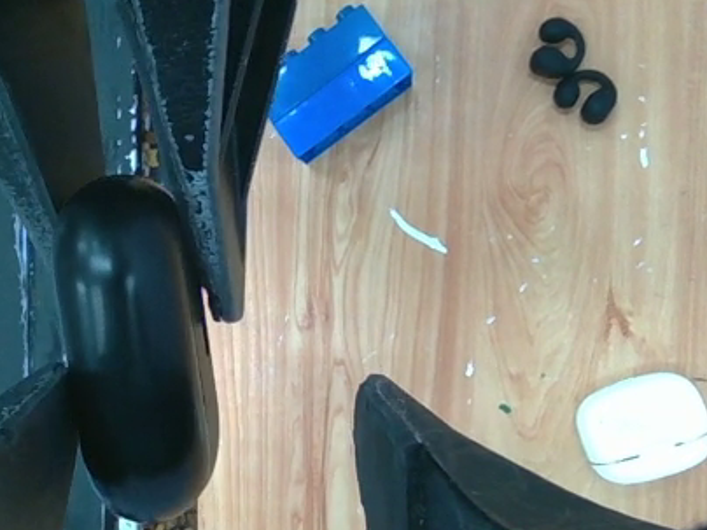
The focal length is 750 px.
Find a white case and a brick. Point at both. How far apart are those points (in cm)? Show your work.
White case: at (648, 425), depth ≈ 33.0 cm
Brick: at (342, 81), depth ≈ 33.6 cm
Offset across the image ≈ 20.4 cm
Depth offset = 33.6 − 33.0 = 0.6 cm
Distance = √(offset across the image² + depth offset²) = √(20.4² + 0.6²) = 20.4 cm
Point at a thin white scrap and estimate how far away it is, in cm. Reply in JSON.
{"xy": [417, 233], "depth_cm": 36.6}
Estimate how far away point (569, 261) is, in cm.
35.2
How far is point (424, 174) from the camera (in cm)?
36.3
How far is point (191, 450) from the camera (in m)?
0.140
